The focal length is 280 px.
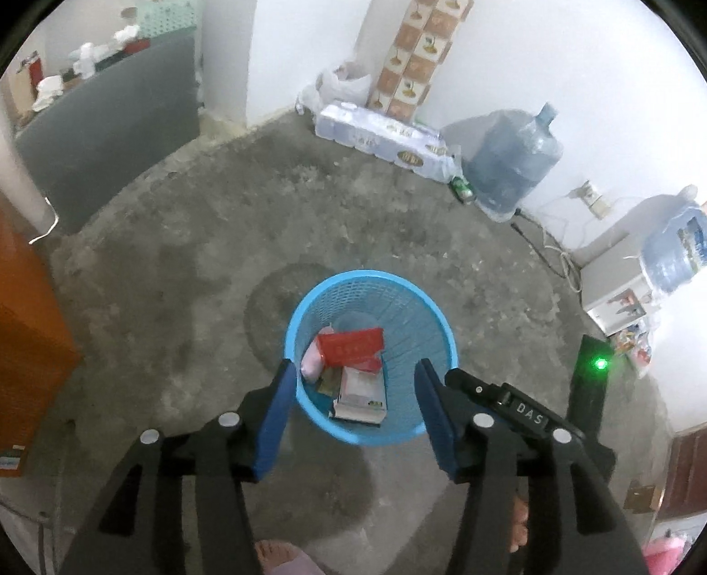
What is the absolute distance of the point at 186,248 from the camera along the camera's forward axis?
562 millimetres

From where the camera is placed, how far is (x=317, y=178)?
0.764 meters

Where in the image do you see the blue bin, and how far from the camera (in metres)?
(436, 312), 0.413 metres

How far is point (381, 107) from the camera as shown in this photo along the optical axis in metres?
0.882

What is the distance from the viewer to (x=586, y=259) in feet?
3.217

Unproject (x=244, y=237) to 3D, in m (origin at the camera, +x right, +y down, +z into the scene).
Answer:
(-0.253, -0.119, 0.615)

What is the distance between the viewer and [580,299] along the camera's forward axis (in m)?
0.931

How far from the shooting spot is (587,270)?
0.957 meters

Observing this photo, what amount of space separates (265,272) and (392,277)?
12.01 inches

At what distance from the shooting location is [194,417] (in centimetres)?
41.8

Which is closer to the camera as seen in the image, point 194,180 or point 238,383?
point 238,383

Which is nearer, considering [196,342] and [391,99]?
[196,342]

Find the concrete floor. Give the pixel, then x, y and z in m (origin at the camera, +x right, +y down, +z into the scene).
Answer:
(180, 285), at (-0.371, -0.009, 0.521)

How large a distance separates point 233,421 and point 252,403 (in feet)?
0.040

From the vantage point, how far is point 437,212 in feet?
2.762

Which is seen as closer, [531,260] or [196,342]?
[196,342]

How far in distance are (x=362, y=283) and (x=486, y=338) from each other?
44.6cm

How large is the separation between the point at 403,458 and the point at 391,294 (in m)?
0.343

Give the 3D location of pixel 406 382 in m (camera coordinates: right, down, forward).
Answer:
(0.095, 0.170, 0.480)
